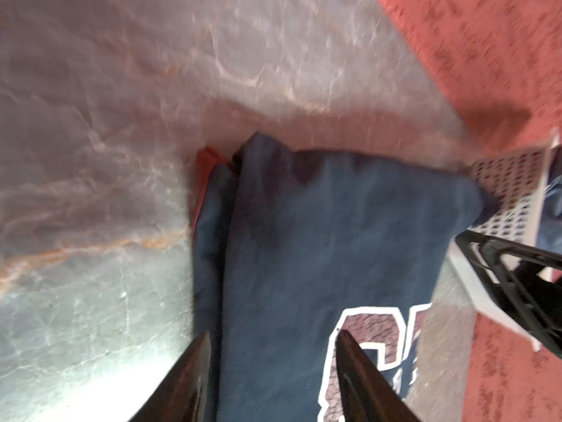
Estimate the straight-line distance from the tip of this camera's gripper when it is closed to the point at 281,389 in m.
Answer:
0.074

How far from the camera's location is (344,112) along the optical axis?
22.6cm

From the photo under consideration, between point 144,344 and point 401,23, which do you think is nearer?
point 144,344

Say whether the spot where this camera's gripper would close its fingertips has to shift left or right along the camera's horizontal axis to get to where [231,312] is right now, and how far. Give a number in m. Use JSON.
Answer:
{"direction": "left", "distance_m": 0.025}

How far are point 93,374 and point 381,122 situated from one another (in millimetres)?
309

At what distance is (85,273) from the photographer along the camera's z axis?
11.2cm

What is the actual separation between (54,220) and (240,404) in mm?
132

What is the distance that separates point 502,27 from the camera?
281mm

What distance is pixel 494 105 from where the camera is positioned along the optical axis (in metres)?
0.417

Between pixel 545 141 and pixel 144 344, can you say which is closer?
pixel 144 344

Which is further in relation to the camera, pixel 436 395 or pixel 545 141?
pixel 436 395

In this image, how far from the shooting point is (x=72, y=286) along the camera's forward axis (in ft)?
0.359

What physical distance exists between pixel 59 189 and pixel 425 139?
0.399 meters

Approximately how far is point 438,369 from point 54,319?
578mm

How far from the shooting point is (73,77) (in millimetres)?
104

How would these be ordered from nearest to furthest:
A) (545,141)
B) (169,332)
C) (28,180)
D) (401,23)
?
(28,180) < (169,332) < (401,23) < (545,141)

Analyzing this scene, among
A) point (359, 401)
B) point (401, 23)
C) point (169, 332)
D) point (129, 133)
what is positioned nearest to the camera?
point (359, 401)

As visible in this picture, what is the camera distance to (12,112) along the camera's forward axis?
93 millimetres

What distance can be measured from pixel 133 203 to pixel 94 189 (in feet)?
0.059

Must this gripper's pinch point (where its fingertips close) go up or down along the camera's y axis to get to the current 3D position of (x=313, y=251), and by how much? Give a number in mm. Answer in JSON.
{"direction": "up", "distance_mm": 27}

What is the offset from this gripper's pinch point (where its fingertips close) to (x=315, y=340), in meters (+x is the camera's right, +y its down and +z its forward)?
(0.026, 0.028, 0.059)

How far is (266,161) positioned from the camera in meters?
0.145

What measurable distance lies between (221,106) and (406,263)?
0.565 ft

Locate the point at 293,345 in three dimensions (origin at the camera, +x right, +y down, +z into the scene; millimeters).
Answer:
(7, 77, 147)

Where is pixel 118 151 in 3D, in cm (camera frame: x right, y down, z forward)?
(-8.3, -2.8, 11.7)

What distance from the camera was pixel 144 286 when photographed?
129 mm

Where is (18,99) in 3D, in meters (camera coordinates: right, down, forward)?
(-0.109, -0.043, 0.094)
